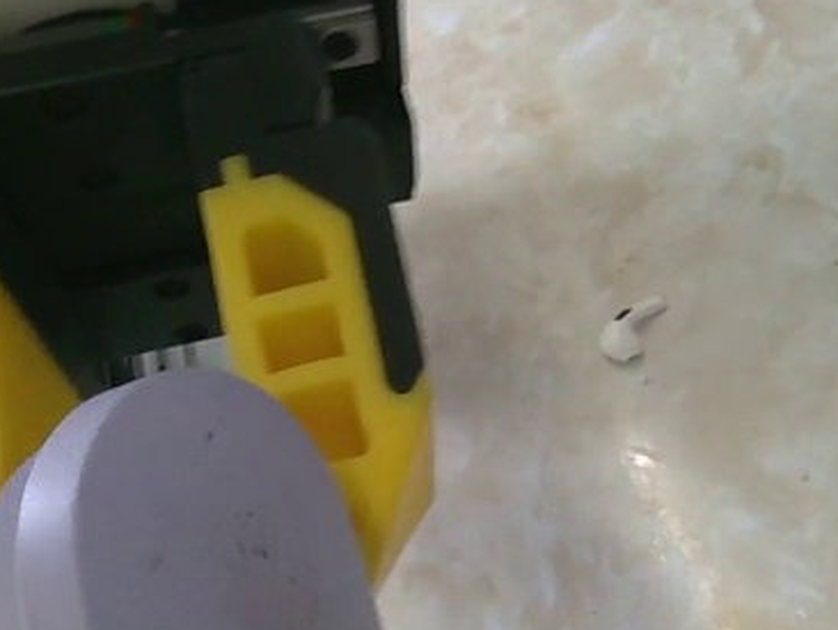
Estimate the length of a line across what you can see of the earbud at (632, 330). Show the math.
True size ≈ 3.4 cm
Edge pixels: (606, 357), (663, 300)
Size in pixels = √((663 − 606)² + (357 − 300)²) = 81 px
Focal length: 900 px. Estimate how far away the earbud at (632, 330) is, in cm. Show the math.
Distance = focal length × true size / size in pixels = 900 × 3.4 / 81 = 37.8 cm
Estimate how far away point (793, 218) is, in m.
0.354
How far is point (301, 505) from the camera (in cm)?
10.2
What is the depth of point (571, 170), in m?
0.416
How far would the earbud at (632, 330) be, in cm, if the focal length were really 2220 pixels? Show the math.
Distance = focal length × true size / size in pixels = 2220 × 3.4 / 81 = 93.2 cm
